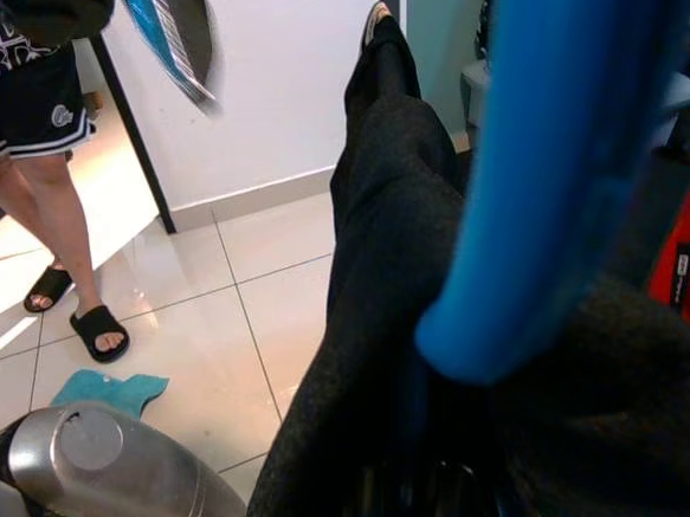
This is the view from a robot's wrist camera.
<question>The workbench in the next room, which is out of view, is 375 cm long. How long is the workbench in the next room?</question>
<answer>The workbench is 375 cm long.</answer>
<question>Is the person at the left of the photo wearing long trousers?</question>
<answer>No, that person is wearing shorts.</answer>
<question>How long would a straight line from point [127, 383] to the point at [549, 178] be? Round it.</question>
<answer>1.19 m.</answer>
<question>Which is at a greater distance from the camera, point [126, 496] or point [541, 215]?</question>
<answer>Point [126, 496].</answer>
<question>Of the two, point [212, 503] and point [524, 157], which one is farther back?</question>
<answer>Point [212, 503].</answer>
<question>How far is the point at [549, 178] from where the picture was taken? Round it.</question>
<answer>0.07 m.</answer>
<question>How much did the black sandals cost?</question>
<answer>I can't tell what the sandals cost from a photo.</answer>
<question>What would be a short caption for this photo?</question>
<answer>Two people in a room with a tiled floor</answer>
